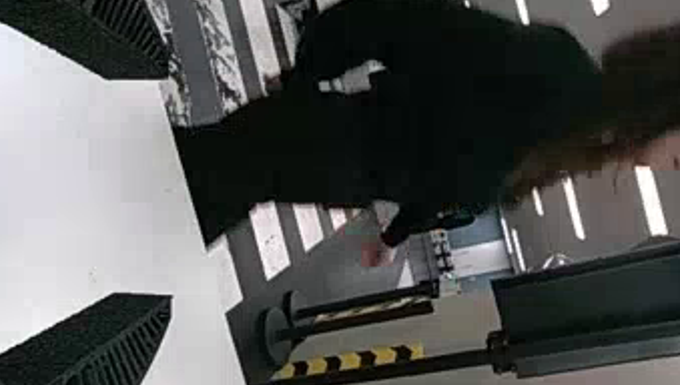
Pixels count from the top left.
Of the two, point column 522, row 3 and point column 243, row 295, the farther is point column 522, row 3.
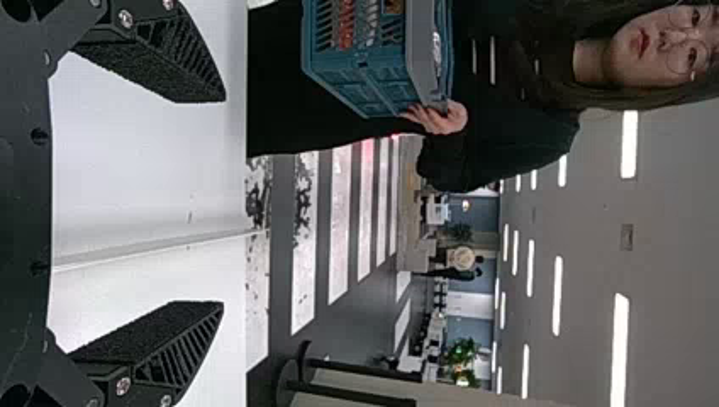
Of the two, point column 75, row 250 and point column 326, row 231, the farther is point column 326, row 231.
